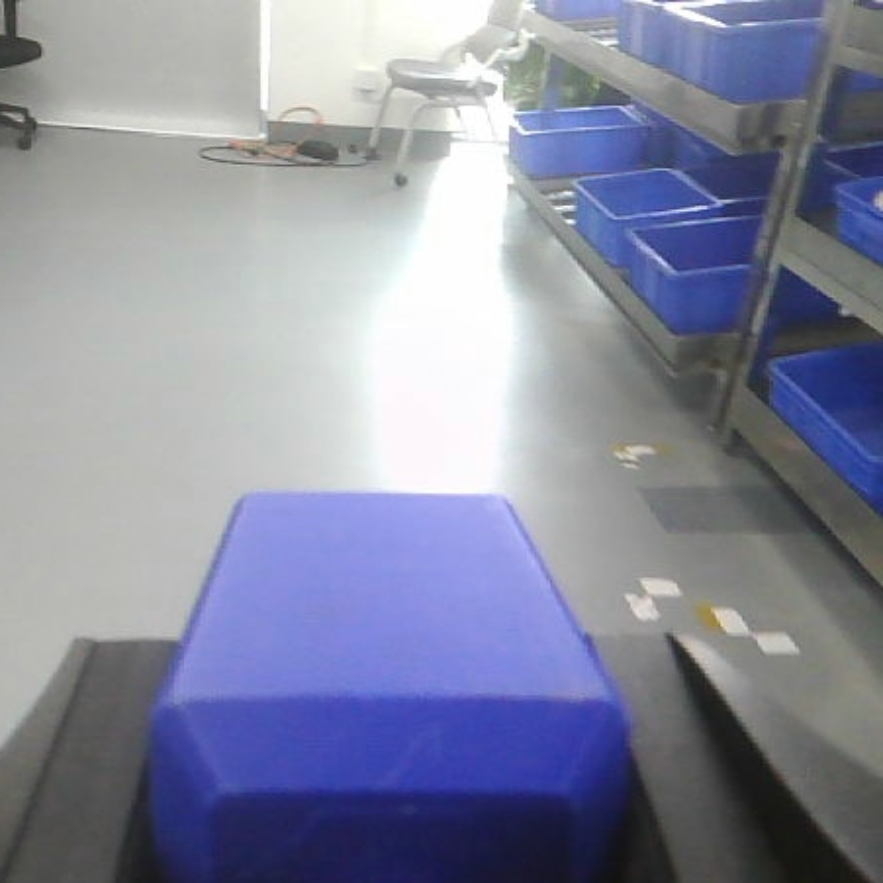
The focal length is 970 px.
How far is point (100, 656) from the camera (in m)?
0.099
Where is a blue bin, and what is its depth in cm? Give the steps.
Pixel: (566, 141)
Edges: (509, 146), (646, 137)
Size in the image = √((646 - 509)² + (146 - 137)²) = 137 px
True size ≈ 47.0 cm
Depth = focal length · true size / size in the image = 970 · 47.0 / 137 = 332.8 cm
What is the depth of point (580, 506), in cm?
205.5
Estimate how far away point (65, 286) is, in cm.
282.1
